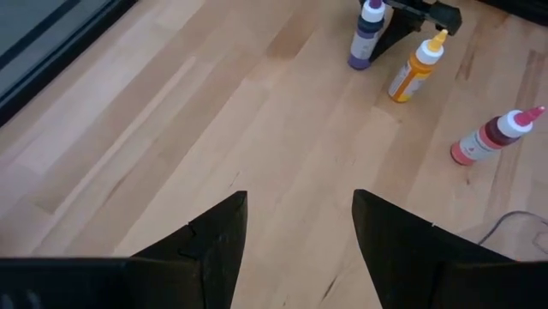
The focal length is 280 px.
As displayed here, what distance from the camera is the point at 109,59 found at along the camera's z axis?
16.58 inches

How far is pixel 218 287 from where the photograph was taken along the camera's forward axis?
0.235 feet

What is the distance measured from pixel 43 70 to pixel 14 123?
0.269ft

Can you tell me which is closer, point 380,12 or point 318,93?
point 380,12

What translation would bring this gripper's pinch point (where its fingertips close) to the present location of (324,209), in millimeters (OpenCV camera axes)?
(49, 46, 239)

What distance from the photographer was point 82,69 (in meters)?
0.41

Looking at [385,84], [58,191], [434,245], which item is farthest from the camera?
[385,84]

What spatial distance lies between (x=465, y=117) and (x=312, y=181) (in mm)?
253

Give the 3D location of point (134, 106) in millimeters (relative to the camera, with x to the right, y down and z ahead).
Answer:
(-202, -72, 393)

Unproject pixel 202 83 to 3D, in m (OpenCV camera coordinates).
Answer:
(-0.110, -0.109, 0.411)

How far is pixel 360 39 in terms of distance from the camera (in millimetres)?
382

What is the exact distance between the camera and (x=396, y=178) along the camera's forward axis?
36.7cm

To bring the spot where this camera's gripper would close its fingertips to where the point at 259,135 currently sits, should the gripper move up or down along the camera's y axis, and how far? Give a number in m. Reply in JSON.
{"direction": "up", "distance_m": 0.050}

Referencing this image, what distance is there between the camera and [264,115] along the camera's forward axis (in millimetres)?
395

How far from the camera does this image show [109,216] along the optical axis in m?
0.34

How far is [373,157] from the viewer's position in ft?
1.24

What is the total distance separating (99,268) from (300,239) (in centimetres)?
31.5

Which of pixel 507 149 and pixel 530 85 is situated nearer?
pixel 507 149

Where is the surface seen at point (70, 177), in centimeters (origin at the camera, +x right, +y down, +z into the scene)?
(-26.4, 2.5, 35.1)

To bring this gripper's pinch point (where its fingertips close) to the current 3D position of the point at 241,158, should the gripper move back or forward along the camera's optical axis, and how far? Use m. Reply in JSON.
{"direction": "forward", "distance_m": 0.260}

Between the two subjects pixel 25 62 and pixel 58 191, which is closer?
pixel 58 191

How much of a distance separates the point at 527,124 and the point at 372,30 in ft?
0.68

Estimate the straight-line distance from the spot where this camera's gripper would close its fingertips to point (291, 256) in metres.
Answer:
0.24

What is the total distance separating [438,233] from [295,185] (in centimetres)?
28.9

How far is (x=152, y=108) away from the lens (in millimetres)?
392

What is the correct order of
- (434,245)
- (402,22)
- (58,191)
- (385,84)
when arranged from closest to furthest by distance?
(434,245) < (58,191) < (402,22) < (385,84)

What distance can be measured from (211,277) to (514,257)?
0.42 metres
